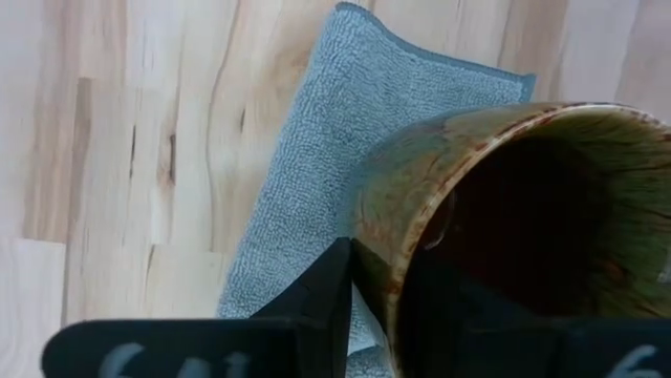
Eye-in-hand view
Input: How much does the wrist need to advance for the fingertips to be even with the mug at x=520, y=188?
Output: Close to 0.047 m.
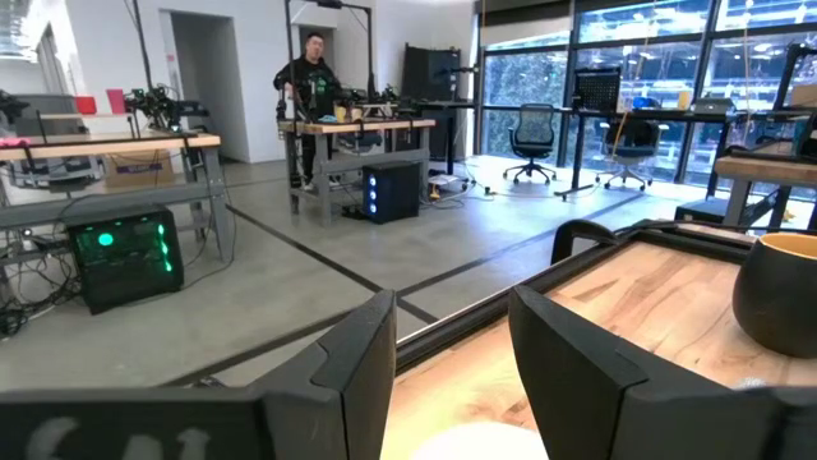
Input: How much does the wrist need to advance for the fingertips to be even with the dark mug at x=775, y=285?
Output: Close to 0.261 m.
